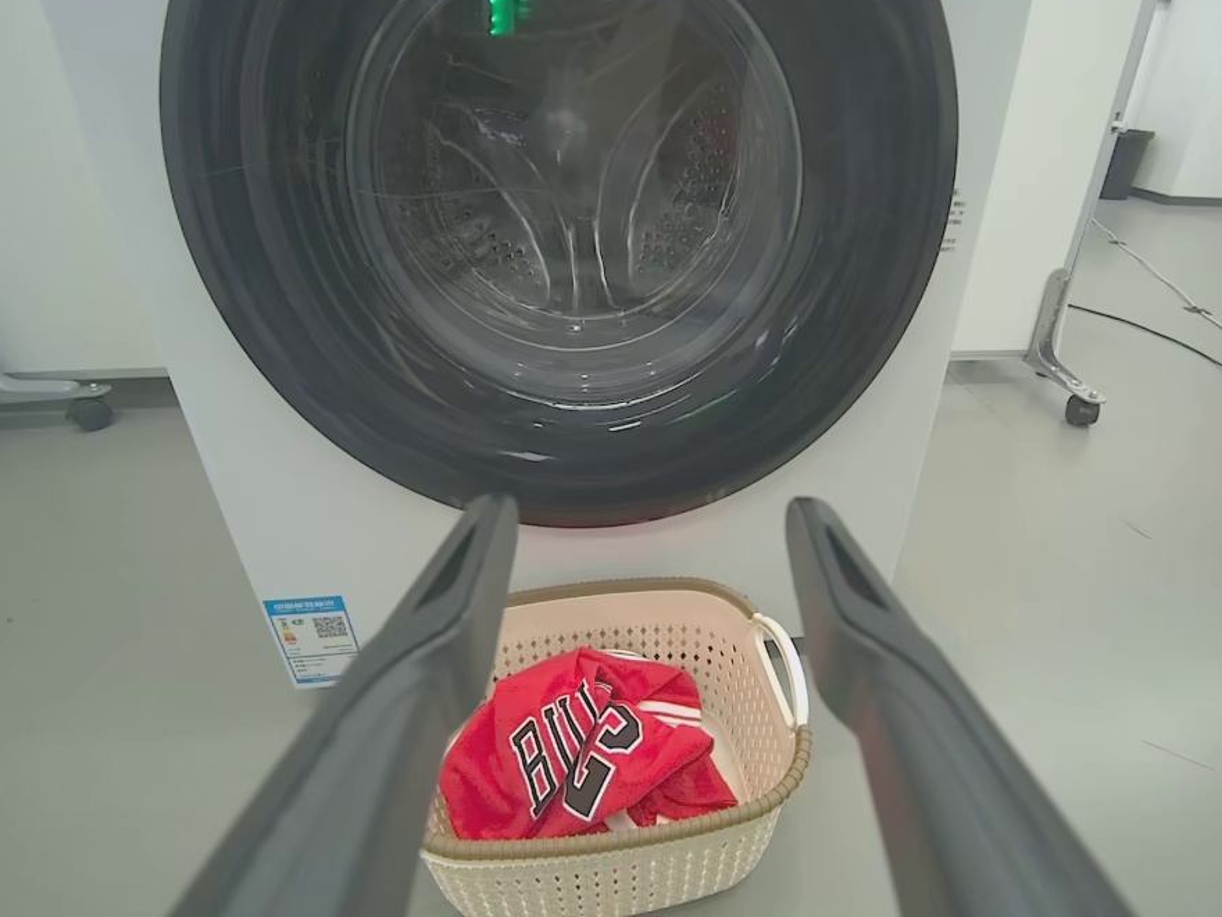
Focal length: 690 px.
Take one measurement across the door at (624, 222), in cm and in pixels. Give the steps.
Physical span ≈ 44.2 cm
Endpoints: (179, 222), (944, 222)
Span in pixels = 944 - 179 = 765 px
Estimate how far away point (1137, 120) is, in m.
2.92
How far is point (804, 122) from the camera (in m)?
0.42
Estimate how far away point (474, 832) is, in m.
0.46
